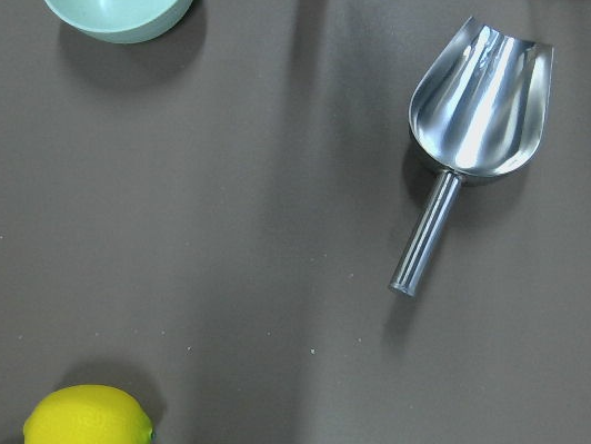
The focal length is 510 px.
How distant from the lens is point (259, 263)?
1.361ft

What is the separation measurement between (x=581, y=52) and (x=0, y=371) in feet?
1.779

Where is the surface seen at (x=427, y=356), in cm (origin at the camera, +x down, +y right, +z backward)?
(10.3, 10.0, -39.1)

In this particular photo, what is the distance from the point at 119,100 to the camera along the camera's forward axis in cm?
45.1

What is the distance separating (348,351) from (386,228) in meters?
0.101

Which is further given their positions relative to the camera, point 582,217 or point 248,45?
point 248,45

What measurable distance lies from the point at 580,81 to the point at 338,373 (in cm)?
30.5

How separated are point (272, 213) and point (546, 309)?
0.224m

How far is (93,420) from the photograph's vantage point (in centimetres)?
34.8

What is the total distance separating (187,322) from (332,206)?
5.90 inches

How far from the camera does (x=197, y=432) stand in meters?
0.395

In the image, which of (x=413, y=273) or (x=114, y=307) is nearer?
(x=413, y=273)

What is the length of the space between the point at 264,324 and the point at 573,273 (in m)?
0.241

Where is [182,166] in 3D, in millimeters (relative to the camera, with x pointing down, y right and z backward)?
(-47, -95, -435)

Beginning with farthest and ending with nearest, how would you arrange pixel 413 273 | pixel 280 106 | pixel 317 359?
pixel 280 106 > pixel 317 359 > pixel 413 273

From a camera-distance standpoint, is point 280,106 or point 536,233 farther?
point 280,106

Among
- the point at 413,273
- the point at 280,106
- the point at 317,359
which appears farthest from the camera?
the point at 280,106

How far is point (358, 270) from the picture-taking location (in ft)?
1.336

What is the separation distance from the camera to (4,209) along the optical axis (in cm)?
44.1

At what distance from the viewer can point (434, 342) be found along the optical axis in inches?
15.47

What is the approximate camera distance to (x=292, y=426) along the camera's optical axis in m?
0.390

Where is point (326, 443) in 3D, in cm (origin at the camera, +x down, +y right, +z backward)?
(16.7, 2.3, -38.6)

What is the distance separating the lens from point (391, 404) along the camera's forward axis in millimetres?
387
